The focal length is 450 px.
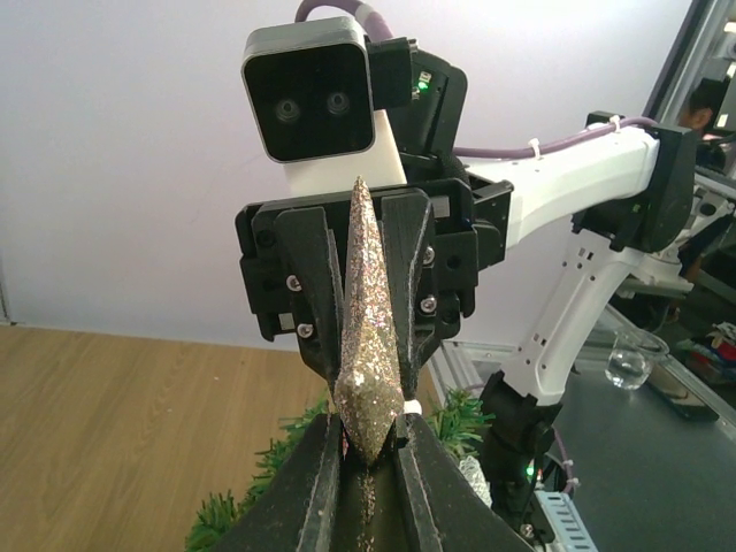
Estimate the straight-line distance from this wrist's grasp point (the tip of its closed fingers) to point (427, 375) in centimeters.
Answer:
69.4

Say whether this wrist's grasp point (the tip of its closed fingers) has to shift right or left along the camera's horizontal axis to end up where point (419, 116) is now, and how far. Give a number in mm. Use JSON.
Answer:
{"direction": "right", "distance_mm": 28}

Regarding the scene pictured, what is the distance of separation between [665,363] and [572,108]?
574 millimetres

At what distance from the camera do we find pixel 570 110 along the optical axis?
700mm

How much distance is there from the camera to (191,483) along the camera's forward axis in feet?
1.646

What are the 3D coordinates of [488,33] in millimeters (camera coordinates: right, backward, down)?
(174, -638, -352)

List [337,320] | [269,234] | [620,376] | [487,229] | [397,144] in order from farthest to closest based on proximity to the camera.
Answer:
[620,376], [487,229], [397,144], [269,234], [337,320]

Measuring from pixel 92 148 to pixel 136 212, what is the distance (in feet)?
0.347

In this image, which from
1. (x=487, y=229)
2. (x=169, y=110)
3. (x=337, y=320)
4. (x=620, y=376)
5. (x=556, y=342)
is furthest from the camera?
(x=620, y=376)

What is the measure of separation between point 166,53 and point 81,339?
442mm

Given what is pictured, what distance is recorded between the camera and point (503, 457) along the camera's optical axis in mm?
542

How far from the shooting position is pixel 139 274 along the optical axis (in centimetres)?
74.5

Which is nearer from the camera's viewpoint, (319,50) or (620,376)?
(319,50)

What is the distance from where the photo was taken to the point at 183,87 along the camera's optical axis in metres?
0.629

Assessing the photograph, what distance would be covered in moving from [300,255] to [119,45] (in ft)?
2.038

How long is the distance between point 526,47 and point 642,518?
659mm

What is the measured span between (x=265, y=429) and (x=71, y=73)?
1.797 ft

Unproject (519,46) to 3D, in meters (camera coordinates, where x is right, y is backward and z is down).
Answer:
(0.222, -0.650, -0.340)

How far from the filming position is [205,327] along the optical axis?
2.620ft

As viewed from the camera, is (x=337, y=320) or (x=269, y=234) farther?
(x=269, y=234)

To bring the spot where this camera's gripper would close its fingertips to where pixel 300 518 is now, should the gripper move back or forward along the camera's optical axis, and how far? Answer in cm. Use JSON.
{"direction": "back", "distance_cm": 3.4}

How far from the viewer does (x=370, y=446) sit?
0.083 meters

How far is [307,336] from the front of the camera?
179mm

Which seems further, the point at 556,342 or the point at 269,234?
the point at 556,342

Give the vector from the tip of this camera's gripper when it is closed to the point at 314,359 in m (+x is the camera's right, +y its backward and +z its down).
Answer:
(-0.020, -0.075, -0.005)

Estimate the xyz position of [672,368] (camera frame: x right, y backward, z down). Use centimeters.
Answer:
(62.4, -91.0, 17.9)

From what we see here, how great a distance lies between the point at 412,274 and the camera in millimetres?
142
